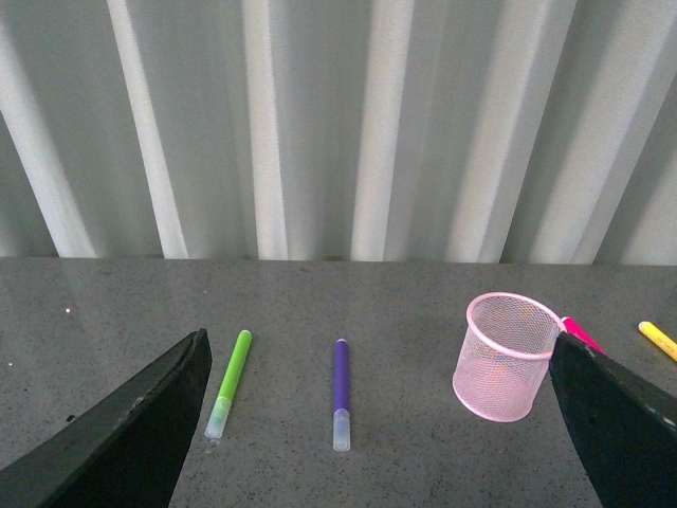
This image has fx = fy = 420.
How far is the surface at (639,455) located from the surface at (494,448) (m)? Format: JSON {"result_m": 0.356}
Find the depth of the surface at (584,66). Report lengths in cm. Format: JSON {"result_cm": 55.4}
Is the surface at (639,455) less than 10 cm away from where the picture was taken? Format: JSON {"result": true}
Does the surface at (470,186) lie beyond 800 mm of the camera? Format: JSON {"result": false}
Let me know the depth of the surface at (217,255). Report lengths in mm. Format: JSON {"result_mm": 683}
